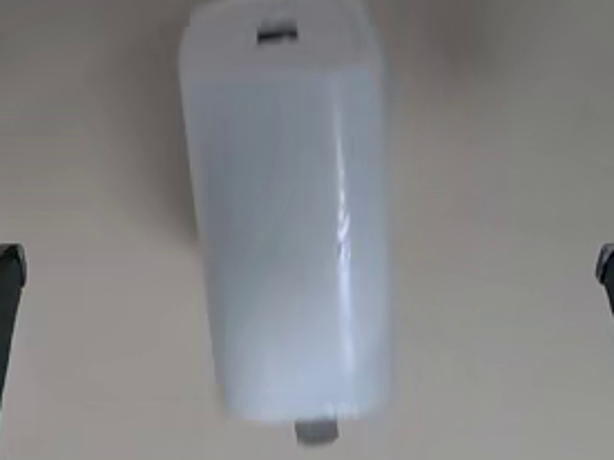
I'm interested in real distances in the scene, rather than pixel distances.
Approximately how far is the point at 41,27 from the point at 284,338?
0.181 ft

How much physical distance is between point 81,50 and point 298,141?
0.042 m

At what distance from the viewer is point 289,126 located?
0.317 ft

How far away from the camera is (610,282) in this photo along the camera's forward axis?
0.108m

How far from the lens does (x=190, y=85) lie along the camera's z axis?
0.314 ft

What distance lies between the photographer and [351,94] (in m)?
0.097

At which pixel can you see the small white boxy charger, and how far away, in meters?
(284, 208), 0.101 meters

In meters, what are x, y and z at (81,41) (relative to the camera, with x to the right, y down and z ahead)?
(-0.032, -0.027, 0.122)

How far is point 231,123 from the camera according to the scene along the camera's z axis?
9.6 centimetres

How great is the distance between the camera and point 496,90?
12.8 centimetres

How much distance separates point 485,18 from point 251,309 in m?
0.053

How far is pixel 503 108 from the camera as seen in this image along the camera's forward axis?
5.09 inches

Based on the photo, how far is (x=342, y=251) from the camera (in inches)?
4.09

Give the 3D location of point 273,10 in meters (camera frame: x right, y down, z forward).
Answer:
(-0.004, -0.026, 0.106)
